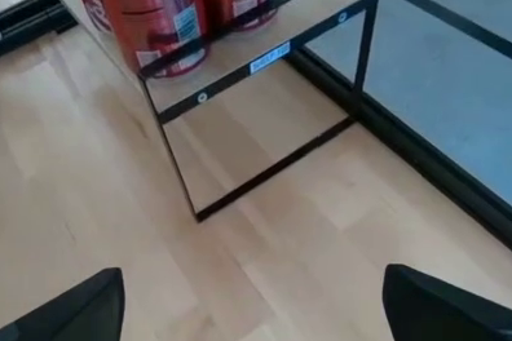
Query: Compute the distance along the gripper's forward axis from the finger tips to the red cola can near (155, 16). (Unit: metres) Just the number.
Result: 0.187
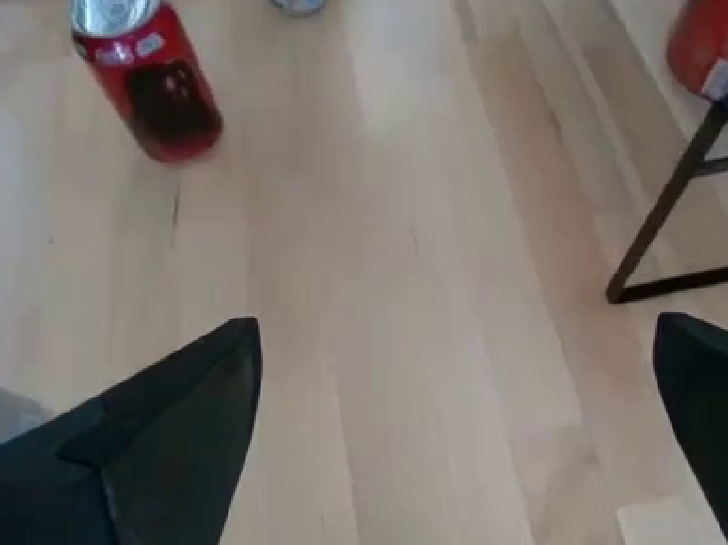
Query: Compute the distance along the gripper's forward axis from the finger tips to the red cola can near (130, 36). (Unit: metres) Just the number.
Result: 0.286
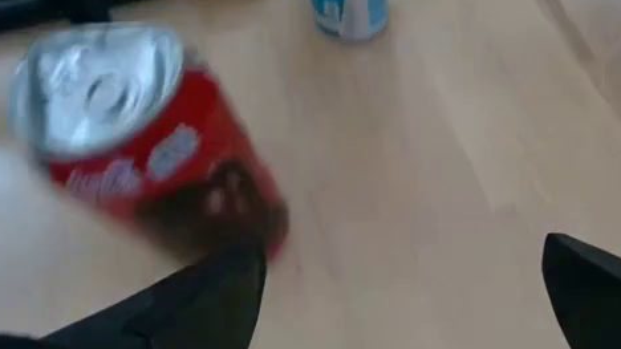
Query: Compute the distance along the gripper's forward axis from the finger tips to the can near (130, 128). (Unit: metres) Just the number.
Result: 0.029
